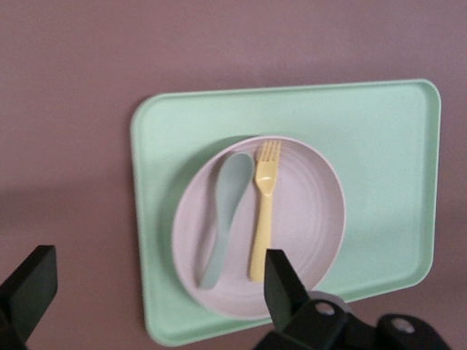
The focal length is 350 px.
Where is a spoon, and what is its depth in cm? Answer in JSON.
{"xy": [236, 172], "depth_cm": 34.9}
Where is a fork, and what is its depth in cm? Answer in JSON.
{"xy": [268, 154], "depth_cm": 35.5}
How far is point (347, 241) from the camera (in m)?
0.415
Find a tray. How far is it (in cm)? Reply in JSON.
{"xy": [376, 130], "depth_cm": 40.8}
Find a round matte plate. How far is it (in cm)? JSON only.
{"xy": [309, 199], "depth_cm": 38.2}
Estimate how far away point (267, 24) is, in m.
0.358
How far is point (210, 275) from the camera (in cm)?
35.6
